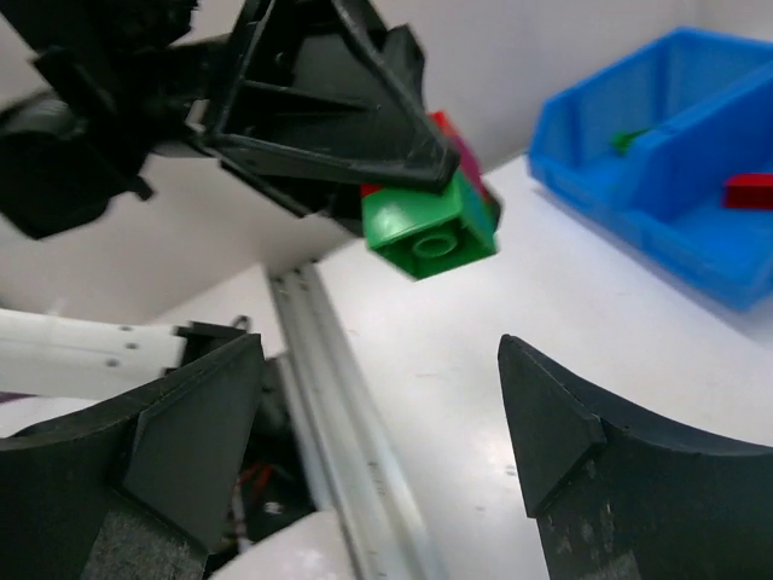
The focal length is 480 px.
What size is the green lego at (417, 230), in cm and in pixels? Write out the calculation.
Physical size ≈ 4.1 cm
Edge pixels: (367, 242), (489, 214)
Size in pixels = √((489 - 367)² + (242 - 214)²) = 125 px
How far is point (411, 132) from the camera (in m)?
0.138
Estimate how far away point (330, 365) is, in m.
0.543
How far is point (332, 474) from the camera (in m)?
0.446
